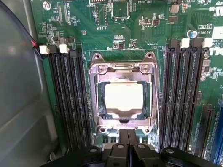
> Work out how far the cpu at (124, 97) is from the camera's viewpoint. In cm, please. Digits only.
18.6
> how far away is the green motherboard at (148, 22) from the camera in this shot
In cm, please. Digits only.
16.4
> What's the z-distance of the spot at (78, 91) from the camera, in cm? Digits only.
19.7
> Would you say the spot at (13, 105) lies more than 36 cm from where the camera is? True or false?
False.
